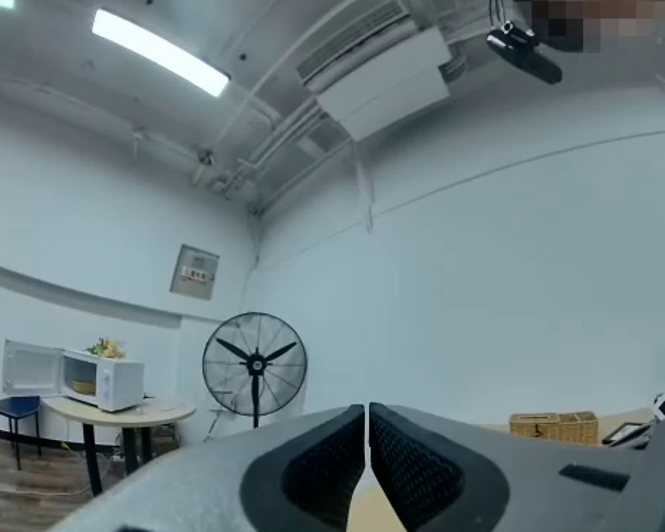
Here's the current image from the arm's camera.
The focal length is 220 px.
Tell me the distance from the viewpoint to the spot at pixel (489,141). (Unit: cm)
114.1
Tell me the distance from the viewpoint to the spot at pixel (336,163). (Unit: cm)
220.5
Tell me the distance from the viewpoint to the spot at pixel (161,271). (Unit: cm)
195.6
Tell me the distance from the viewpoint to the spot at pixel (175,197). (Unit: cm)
222.5
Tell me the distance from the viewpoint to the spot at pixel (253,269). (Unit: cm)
269.9
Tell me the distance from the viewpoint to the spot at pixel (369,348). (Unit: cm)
124.4
